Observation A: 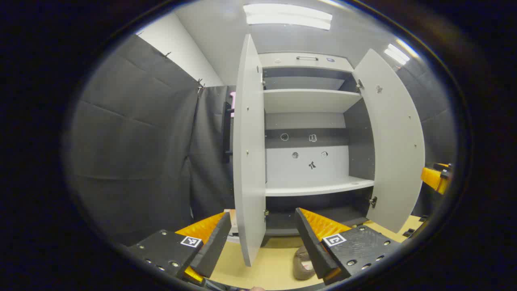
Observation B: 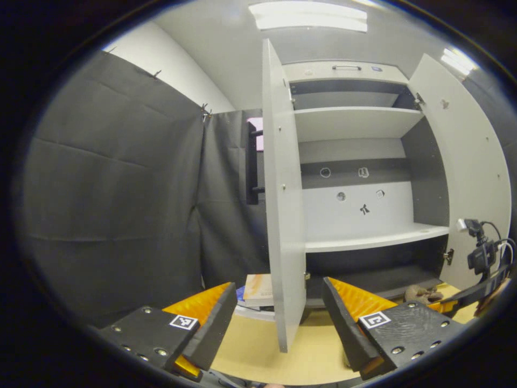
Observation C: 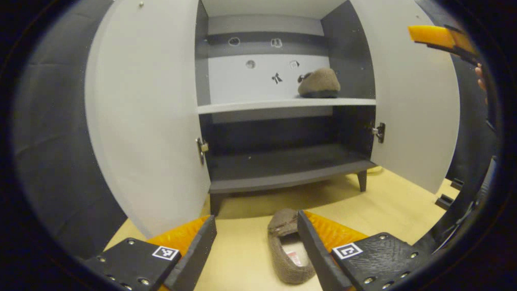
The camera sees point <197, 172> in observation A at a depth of 0.957 m.
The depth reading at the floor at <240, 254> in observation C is 0.301 m.
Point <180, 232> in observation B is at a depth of 0.870 m.
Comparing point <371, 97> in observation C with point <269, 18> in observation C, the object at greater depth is point <269, 18> in observation C.
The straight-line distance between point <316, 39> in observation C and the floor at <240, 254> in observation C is 0.818 m.
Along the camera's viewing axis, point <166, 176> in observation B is 0.918 m out.
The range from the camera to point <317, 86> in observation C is 0.347 m.
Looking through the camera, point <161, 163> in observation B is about 0.892 m away.
